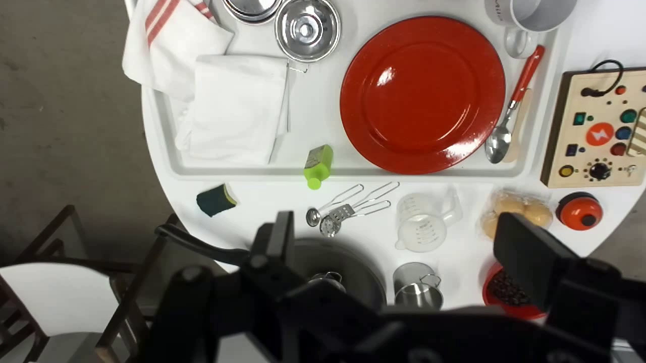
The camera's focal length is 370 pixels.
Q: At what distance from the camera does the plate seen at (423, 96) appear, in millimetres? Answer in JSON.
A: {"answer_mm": 596}
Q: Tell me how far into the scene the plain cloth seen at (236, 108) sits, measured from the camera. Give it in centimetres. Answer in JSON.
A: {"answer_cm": 60.6}
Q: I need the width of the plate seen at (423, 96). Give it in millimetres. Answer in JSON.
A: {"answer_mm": 255}
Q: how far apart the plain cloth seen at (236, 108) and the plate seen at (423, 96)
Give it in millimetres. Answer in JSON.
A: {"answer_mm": 303}
